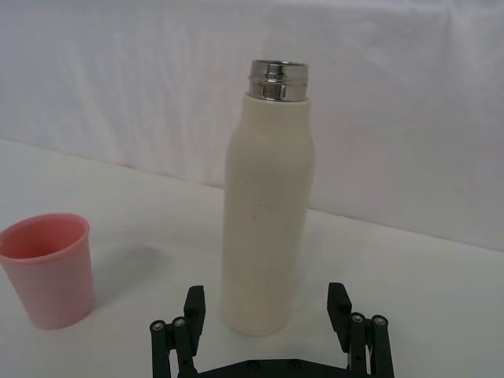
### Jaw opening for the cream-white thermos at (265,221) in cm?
6.4

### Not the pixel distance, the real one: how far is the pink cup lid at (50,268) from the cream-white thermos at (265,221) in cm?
17.0

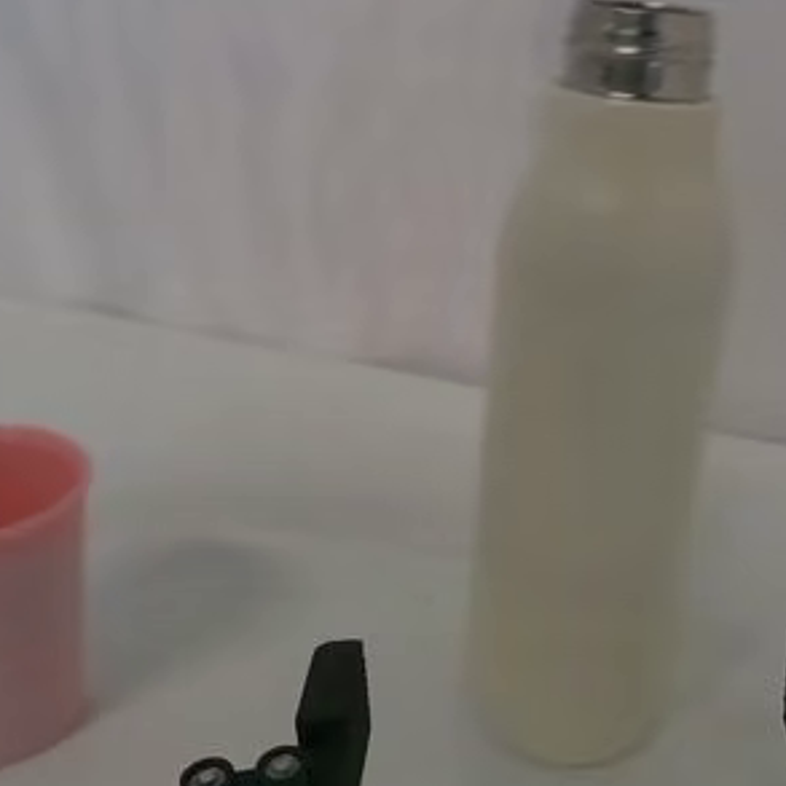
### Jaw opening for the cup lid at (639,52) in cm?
2.4

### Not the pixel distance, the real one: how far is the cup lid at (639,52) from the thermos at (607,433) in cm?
10.0

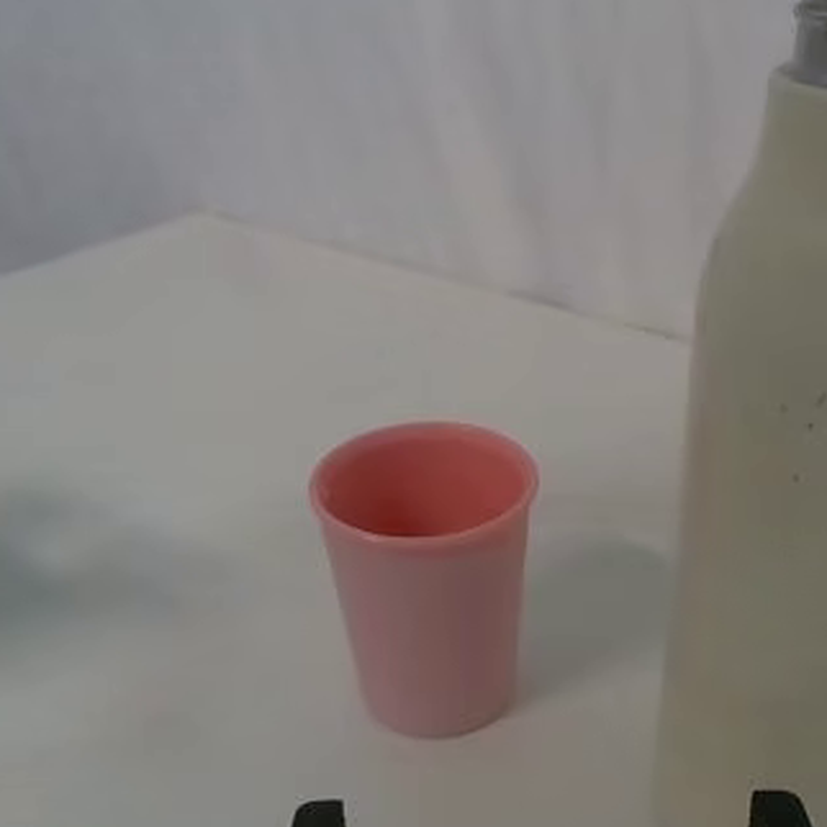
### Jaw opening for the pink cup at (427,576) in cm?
5.6

